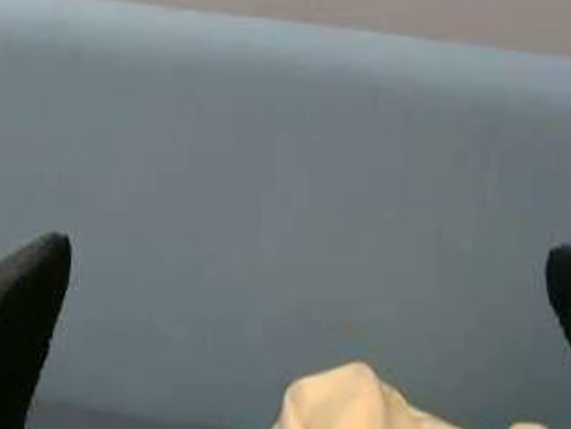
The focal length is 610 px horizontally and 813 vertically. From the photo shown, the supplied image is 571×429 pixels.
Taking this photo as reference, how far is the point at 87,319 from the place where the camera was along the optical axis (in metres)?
0.750

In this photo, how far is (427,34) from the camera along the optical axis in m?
0.842

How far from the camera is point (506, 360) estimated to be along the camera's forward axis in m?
0.755

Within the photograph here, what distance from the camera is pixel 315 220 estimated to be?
0.733 m

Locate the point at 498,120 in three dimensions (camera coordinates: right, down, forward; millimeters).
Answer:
(244, -80, 718)

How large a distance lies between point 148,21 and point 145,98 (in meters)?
0.070

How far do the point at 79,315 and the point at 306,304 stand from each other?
0.932 ft

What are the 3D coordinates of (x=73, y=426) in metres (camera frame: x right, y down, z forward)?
(-0.243, 0.181, 0.674)

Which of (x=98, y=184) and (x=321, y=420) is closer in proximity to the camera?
(x=321, y=420)

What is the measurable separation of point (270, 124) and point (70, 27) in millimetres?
251

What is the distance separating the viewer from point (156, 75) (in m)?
0.711

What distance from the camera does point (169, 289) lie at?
744 millimetres

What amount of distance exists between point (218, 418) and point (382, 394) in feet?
0.796

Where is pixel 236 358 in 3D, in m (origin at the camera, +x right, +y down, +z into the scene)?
(-0.063, 0.136, 0.757)

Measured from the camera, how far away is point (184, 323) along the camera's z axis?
2.461 ft

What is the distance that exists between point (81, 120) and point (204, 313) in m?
0.228

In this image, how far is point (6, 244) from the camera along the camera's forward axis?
73.3cm

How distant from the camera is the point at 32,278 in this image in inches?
4.13

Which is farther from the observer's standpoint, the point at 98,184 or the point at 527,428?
the point at 98,184

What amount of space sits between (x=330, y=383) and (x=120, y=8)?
0.414 m
